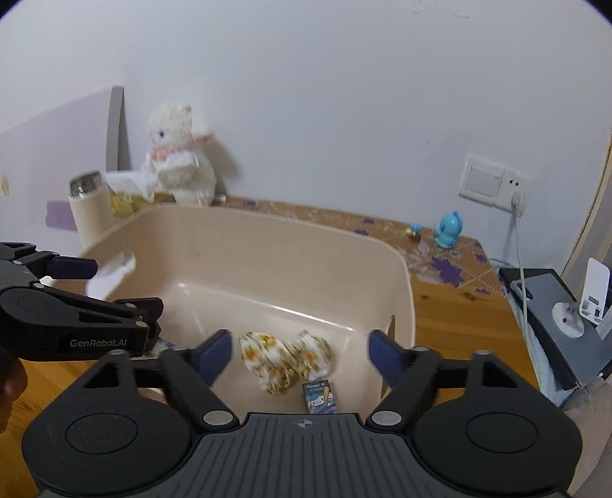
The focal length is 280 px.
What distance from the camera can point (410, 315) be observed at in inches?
7.37

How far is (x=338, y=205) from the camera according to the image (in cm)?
58.7

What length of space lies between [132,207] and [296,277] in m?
0.341

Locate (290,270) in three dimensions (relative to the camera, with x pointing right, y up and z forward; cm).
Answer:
(-1.6, -0.2, 31.5)

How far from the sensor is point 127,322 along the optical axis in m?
0.129

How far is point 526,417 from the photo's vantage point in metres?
0.046

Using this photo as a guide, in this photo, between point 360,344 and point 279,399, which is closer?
point 279,399

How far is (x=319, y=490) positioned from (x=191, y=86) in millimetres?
657

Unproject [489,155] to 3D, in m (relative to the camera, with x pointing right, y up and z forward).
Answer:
(0.366, 0.224, 0.450)

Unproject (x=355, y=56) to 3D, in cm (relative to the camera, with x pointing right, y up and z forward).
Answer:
(9.1, 38.0, 40.3)

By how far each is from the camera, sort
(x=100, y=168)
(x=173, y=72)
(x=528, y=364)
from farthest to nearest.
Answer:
(x=100, y=168)
(x=173, y=72)
(x=528, y=364)

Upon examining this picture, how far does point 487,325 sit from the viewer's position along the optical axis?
34.5cm

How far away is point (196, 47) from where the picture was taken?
0.423 metres

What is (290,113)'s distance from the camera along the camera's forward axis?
1.615ft

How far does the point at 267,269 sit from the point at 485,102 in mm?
501

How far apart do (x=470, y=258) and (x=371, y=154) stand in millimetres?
277

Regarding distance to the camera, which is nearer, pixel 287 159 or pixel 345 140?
pixel 345 140

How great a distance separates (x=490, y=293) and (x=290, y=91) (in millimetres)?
509

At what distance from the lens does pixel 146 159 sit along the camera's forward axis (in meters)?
0.478

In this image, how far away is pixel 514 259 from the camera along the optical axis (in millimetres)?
559

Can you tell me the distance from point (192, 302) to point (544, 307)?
0.640 meters

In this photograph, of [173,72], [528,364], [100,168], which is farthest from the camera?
[100,168]

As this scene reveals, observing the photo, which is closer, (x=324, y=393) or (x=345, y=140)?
(x=324, y=393)
